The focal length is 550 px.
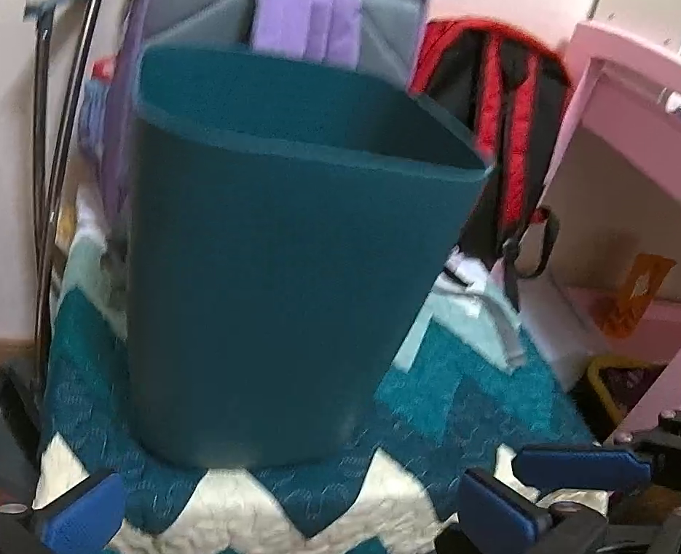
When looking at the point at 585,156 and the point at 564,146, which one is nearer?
the point at 564,146

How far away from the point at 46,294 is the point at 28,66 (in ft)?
1.081

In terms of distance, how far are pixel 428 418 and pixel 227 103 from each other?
0.363 meters

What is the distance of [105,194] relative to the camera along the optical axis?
0.599 m

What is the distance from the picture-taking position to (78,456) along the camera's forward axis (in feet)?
1.291

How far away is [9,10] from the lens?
0.546 metres

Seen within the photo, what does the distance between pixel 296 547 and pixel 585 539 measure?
1.444ft

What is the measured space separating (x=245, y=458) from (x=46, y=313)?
0.485 meters

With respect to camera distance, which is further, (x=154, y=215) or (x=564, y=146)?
(x=564, y=146)

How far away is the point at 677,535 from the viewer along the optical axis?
0.072 metres

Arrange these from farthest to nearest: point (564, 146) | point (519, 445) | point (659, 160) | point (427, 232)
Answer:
point (564, 146)
point (659, 160)
point (519, 445)
point (427, 232)

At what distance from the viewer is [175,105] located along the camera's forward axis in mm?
420

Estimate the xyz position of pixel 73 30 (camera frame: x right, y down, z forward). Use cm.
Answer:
(-32.1, -31.9, 57.7)

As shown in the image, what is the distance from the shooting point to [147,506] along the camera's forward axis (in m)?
0.385

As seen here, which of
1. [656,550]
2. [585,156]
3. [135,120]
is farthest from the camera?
[585,156]

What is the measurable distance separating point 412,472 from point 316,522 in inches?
4.02

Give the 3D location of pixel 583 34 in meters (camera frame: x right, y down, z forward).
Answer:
(0.381, -0.383, 0.732)

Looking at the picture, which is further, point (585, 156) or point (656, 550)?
point (585, 156)

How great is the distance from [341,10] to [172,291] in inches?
13.09

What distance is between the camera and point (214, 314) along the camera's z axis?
1.036 ft

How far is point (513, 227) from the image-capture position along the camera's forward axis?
80.8 centimetres

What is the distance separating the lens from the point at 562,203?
98.8cm

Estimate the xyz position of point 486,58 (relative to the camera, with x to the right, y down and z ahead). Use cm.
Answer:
(20.5, -30.5, 70.1)
